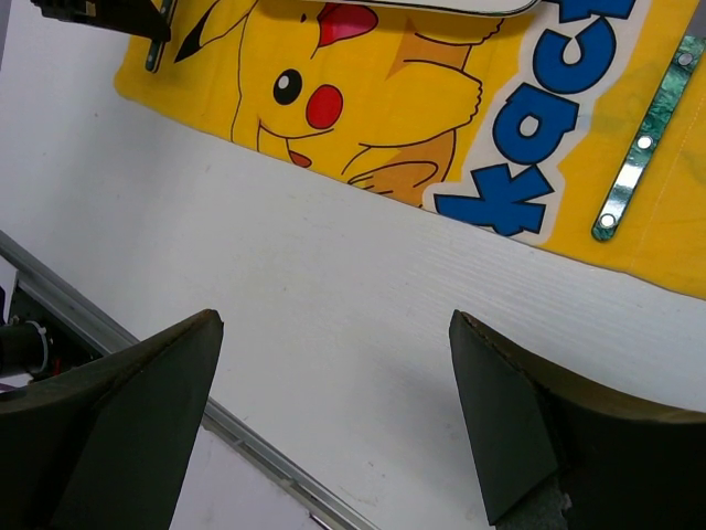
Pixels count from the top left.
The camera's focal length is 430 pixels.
Which is the closer of the two, the point at (x=585, y=31) or the point at (x=172, y=436)?
The point at (x=172, y=436).

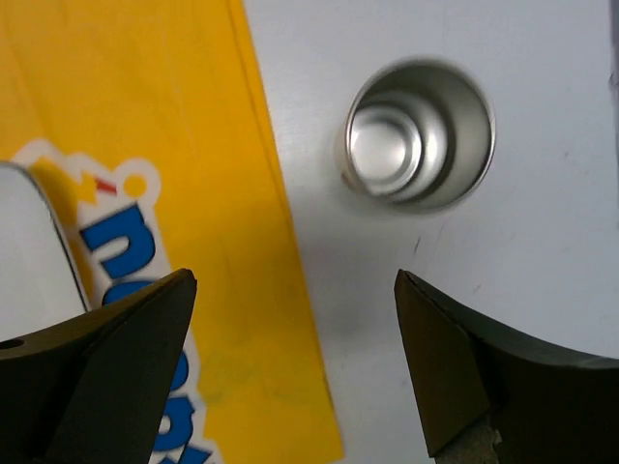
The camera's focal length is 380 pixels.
Which is the closer of the two, the point at (x=206, y=391) or the point at (x=165, y=47)?
The point at (x=165, y=47).

